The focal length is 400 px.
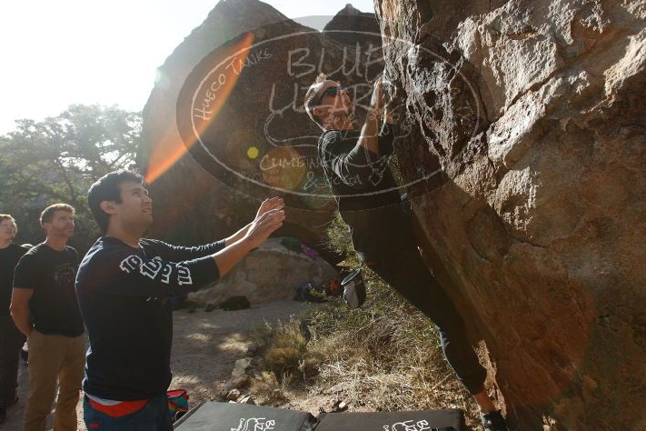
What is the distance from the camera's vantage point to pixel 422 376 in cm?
343

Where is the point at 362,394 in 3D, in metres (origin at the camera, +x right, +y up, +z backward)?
(0.36, -1.61, -3.66)

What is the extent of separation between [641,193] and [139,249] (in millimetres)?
2050

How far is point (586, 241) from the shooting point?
4.22 feet

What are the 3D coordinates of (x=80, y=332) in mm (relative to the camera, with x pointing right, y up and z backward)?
(-1989, -957, -3388)

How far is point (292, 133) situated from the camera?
11.2 metres

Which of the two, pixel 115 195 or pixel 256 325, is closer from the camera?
pixel 115 195

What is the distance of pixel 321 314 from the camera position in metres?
5.63

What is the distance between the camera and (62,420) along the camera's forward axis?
11.0 ft

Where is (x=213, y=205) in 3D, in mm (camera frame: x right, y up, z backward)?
(-3509, 338, -13006)

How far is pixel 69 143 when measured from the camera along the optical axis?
68.7ft

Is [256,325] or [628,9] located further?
[256,325]

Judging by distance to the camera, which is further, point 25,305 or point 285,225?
point 285,225

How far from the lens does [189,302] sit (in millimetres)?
10237

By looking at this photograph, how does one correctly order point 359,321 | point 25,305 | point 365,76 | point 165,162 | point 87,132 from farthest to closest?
point 87,132 → point 165,162 → point 365,76 → point 359,321 → point 25,305

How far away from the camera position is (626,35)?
46.4 inches

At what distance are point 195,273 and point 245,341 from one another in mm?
5113

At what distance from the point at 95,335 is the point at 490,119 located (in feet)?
6.46

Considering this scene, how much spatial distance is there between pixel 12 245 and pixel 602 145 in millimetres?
5261

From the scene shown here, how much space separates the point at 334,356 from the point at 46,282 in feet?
9.33

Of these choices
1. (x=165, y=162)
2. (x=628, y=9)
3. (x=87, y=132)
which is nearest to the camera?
(x=628, y=9)

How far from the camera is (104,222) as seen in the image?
208 centimetres

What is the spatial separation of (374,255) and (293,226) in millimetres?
10107
